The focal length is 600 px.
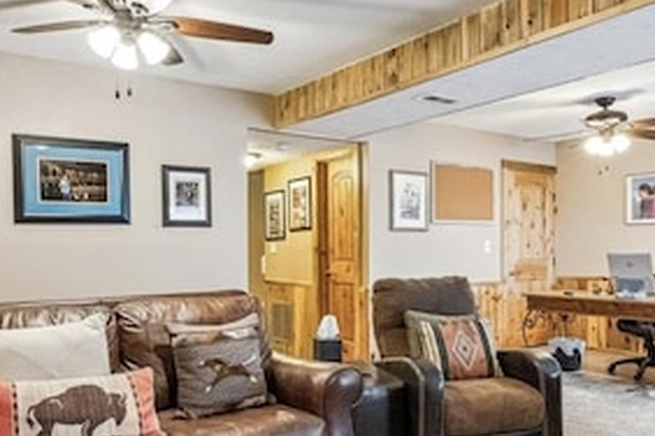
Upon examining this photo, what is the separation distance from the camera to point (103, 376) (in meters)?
2.40

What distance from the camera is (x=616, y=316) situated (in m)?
4.75

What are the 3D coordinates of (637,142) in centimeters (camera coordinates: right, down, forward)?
(338, -81, 645)

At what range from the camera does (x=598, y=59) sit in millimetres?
3176

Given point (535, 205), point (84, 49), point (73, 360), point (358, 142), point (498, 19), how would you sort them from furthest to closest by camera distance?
1. point (535, 205)
2. point (358, 142)
3. point (84, 49)
4. point (498, 19)
5. point (73, 360)

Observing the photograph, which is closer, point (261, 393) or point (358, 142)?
point (261, 393)

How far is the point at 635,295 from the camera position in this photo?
4876 millimetres

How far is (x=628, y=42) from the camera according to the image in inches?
115

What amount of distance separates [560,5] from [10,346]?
2.76 metres

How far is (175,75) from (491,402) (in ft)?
10.2

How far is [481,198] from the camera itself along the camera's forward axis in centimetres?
639

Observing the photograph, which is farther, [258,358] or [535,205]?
[535,205]

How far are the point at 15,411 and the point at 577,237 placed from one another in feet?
20.7

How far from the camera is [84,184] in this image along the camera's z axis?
4173 millimetres

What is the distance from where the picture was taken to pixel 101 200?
4.22 meters

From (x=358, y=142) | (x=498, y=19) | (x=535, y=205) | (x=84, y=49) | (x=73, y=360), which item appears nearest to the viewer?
(x=73, y=360)

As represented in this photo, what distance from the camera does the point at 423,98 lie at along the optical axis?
4047 millimetres

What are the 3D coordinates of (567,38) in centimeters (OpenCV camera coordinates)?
(114, -84, 286)

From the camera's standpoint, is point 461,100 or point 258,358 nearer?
point 258,358

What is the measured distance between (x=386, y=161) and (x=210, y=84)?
185cm

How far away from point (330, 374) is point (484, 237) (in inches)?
163

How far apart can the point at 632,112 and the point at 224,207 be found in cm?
394

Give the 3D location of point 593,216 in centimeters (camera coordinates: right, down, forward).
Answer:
(307, 0, 680)
